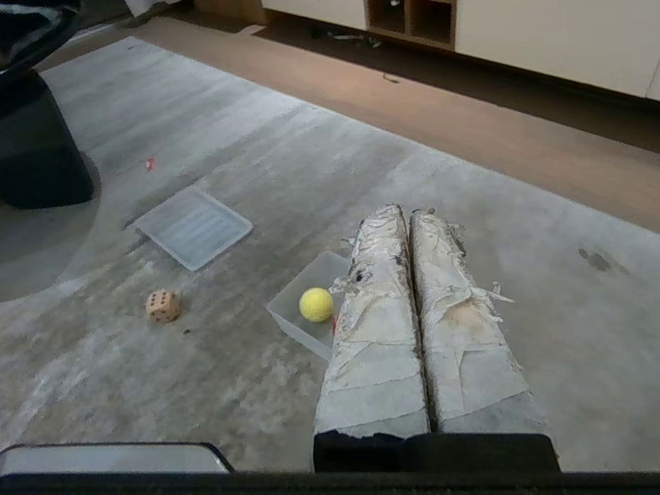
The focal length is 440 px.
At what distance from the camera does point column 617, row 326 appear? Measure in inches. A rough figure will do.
31
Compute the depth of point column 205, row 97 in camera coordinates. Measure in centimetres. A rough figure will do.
167
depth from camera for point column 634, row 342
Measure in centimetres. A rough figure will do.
77
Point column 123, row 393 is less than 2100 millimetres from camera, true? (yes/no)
yes
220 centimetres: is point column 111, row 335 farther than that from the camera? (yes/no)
no
